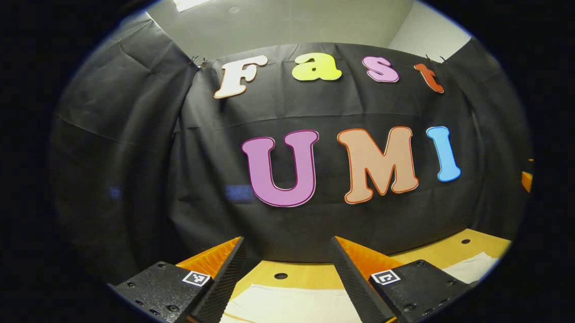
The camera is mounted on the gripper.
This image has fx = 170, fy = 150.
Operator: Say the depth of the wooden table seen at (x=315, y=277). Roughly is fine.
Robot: ~456 millimetres
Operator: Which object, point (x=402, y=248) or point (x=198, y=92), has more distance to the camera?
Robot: point (x=198, y=92)
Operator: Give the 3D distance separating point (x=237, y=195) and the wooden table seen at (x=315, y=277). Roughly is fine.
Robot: ~487 millimetres
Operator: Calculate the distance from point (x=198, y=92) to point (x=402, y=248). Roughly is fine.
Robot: ~1349 millimetres
